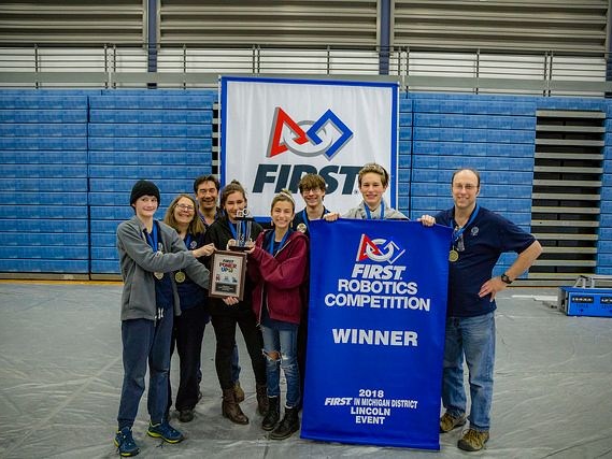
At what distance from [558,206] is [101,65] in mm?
8906

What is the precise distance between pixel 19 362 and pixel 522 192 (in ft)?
25.6

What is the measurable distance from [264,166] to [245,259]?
99.6 inches

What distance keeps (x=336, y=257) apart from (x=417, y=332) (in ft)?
2.19

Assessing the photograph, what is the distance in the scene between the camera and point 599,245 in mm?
8607

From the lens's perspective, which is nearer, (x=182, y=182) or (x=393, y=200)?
(x=393, y=200)

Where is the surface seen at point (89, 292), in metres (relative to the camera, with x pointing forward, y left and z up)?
(7.33, 3.28, -0.96)

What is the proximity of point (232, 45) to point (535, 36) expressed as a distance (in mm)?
5648

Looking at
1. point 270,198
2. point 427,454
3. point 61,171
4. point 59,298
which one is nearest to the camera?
point 427,454

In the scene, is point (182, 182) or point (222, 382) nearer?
point (222, 382)

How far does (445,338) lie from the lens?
309 centimetres

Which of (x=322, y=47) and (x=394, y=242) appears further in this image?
(x=322, y=47)

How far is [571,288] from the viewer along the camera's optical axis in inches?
253

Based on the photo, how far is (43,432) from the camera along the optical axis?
3.09 m

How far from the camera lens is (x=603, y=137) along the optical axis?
854cm

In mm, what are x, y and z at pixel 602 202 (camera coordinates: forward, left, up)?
(8584, -5296, 479)

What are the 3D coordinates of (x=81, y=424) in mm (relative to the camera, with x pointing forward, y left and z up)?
(3220, 1499, -1298)

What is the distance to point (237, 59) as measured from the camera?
911cm

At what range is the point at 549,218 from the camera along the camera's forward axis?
28.8 feet

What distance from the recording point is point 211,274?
2928 mm

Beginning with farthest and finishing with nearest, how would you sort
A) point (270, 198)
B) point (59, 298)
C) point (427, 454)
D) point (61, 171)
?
point (61, 171), point (59, 298), point (270, 198), point (427, 454)

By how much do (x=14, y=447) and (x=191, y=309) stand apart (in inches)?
50.9

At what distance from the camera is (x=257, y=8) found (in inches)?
351
